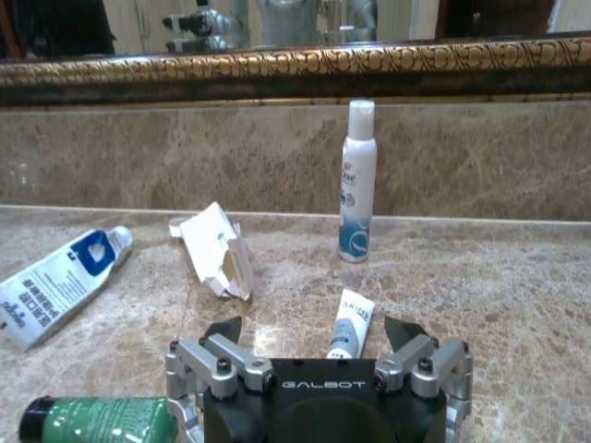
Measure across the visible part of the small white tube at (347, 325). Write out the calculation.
Actual span ~ 3.0 cm
Edges: (335, 322), (367, 331)
Apparent span = sqrt((367 - 335)**2 + (331 - 322)**2) = 33 px
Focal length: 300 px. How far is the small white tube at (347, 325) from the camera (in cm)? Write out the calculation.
Distance = focal length * actual span / apparent span = 300 * 3.0 / 33 = 27.3 cm
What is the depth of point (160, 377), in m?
0.25
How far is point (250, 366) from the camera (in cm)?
12.6
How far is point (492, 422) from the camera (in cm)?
21.1
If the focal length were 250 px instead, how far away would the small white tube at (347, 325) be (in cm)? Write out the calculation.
Distance = focal length * actual span / apparent span = 250 * 3.0 / 33 = 22.7 cm
